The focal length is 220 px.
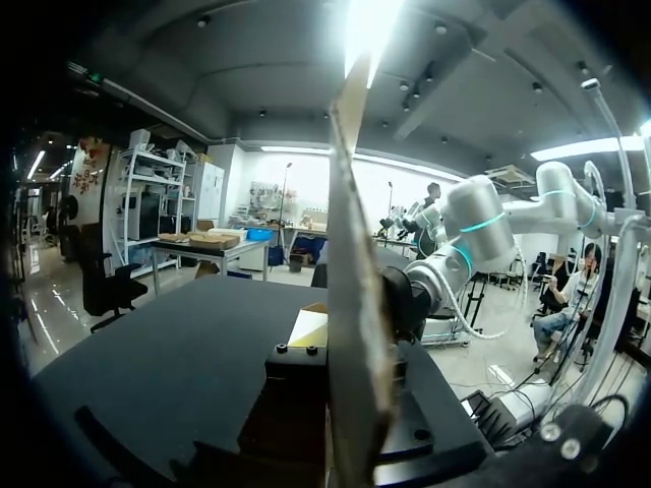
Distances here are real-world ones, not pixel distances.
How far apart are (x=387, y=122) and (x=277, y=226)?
3252 millimetres

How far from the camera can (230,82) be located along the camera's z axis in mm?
2492

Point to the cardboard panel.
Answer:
[351,276]

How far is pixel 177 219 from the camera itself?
8.923ft

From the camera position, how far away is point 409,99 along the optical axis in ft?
8.97

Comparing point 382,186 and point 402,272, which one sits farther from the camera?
point 382,186

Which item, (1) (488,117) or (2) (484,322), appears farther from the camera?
(1) (488,117)

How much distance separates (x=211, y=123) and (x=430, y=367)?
180.49 inches

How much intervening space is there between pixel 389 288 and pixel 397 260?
1.32 metres

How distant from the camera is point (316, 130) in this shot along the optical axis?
408.2 cm

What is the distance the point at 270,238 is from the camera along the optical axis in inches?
80.85

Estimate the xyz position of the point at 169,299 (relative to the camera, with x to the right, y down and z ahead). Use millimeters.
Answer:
(-469, 137, 461)

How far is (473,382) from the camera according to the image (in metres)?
1.11

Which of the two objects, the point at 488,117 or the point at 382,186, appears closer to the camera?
the point at 488,117

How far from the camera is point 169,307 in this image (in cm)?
41.8

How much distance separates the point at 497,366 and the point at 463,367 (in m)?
0.39

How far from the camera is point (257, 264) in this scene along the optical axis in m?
3.58

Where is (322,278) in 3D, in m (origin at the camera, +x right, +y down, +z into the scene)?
(-0.066, 0.149, 1.183)
